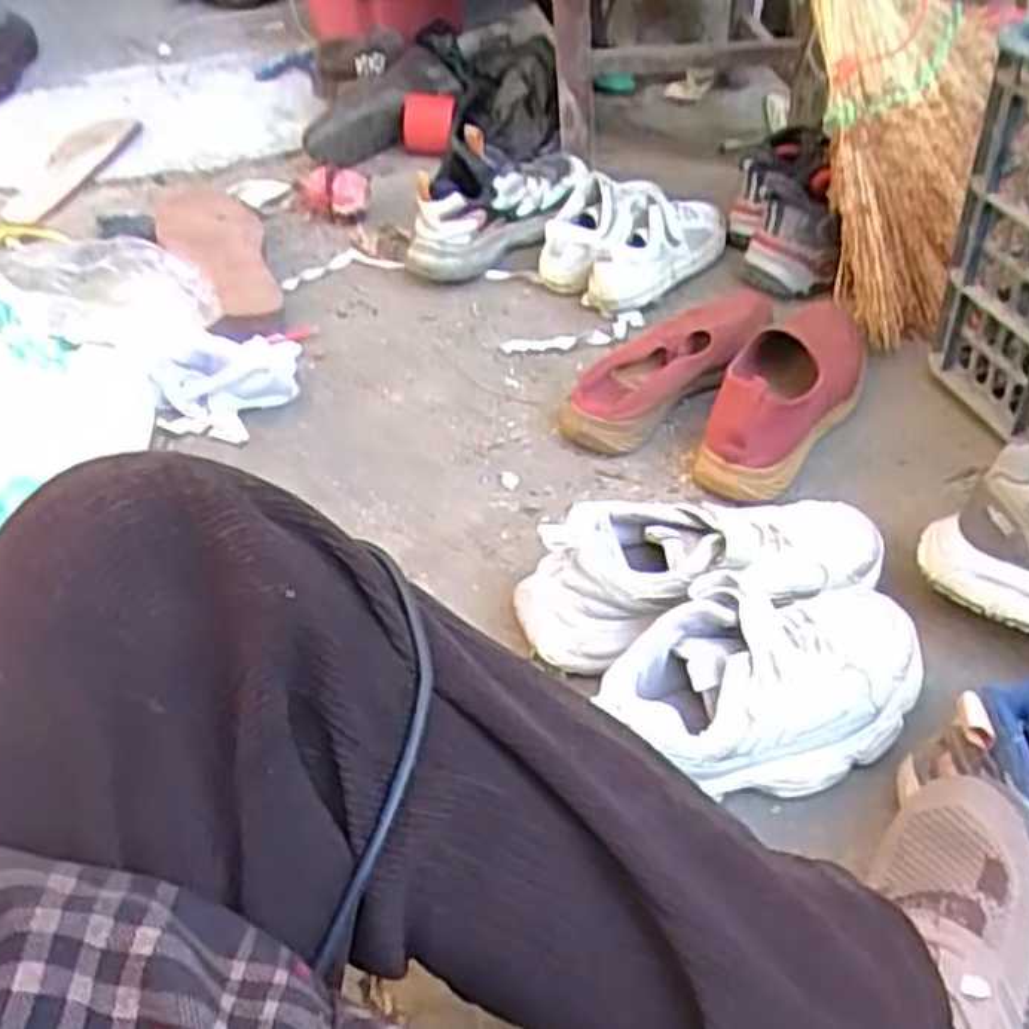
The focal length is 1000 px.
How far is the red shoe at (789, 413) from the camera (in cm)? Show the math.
Edge pixels: (848, 312), (702, 489)
Actual size across the line of sight ≈ 18.5 cm
Size in the image = √((848 − 702)² + (489 − 312)²) = 229 px
Depth = focal length × actual size ÷ size in the image = 1000 × 18.5 ÷ 229 = 80.8 cm
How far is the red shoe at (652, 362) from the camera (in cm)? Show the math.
Edge pixels: (569, 442), (755, 291)
Actual size across the line of sight ≈ 20.1 cm
Size in the image = √((755 − 569)² + (442 − 291)²) = 240 px
Depth = focal length × actual size ÷ size in the image = 1000 × 20.1 ÷ 240 = 83.8 cm
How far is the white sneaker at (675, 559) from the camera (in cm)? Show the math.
Edge pixels: (518, 623), (863, 513)
Actual size across the line of sight ≈ 23.1 cm
Size in the image = √((863 − 518)² + (623 − 513)²) = 362 px
Depth = focal length × actual size ÷ size in the image = 1000 × 23.1 ÷ 362 = 63.8 cm
